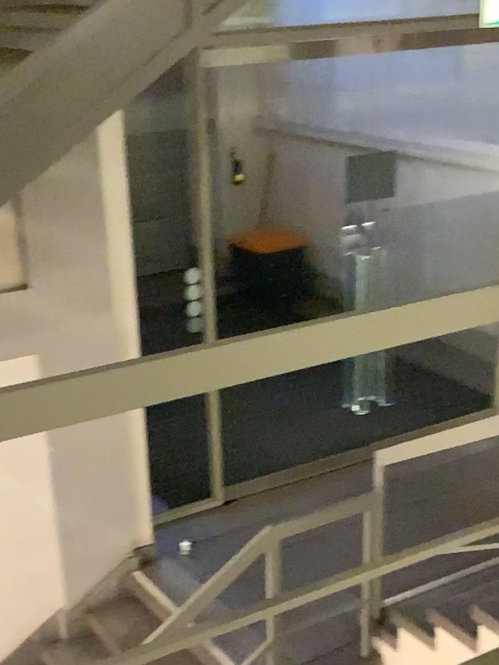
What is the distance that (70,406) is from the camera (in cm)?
163

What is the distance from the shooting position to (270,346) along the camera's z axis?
191 cm

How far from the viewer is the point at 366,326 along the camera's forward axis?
1933 millimetres

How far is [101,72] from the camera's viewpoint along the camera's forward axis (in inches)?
150

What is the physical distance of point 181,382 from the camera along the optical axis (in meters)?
1.70

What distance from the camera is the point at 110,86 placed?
385 cm

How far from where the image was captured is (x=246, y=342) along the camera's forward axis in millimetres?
1882

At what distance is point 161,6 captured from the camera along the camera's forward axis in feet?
12.8
